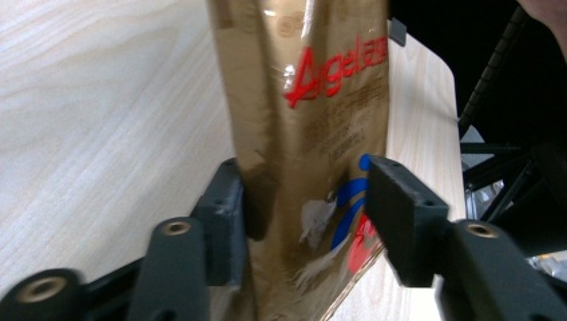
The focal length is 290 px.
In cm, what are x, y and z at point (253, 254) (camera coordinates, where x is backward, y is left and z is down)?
(-8.6, 0.9, 2.8)

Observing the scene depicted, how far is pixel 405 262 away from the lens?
0.075m

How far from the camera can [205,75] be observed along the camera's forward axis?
6.65 inches

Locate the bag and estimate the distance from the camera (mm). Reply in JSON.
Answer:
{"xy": [308, 100], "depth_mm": 81}

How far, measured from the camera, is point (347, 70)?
0.274 ft

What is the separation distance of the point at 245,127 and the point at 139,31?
13.3cm

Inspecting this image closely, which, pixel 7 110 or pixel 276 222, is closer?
pixel 276 222

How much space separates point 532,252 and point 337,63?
1.205 feet

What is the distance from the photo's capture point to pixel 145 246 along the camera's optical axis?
0.114 m

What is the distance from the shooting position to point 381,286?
0.151 meters

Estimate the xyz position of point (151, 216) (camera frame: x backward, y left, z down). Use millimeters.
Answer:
(-120, 55, 23)

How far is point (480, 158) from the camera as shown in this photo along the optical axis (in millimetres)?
1423

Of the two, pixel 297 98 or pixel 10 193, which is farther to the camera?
pixel 10 193

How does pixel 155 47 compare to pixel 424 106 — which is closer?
pixel 155 47

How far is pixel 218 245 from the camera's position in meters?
0.069

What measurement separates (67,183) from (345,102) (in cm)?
10.9

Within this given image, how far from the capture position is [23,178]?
107 mm

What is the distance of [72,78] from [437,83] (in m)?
0.308
